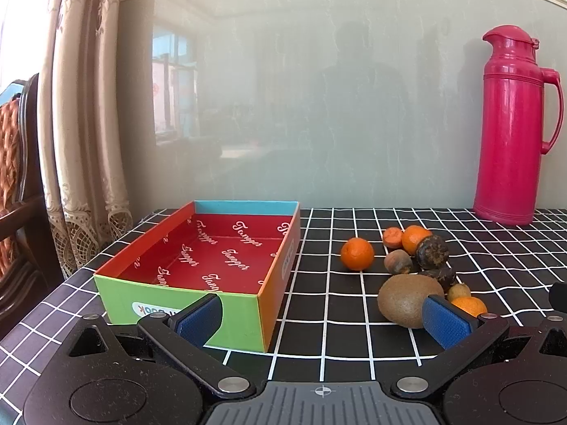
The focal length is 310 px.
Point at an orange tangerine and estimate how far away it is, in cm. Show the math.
Location: (357, 254)
Endpoints: (340, 254), (374, 254)
Span in the image = 374 - 340 = 34 px
Actual span ≈ 4.1 cm
Depth = focal length · actual span / span in the image = 310 · 4.1 / 34 = 37.4 cm
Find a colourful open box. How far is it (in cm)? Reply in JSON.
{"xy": [209, 264], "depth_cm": 36.8}
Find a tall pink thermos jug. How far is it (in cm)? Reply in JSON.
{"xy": [513, 125], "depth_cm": 45.7}
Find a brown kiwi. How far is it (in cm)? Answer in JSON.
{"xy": [405, 299], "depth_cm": 25.0}
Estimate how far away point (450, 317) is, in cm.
10.8
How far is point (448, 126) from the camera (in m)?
0.572
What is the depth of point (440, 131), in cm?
57.6
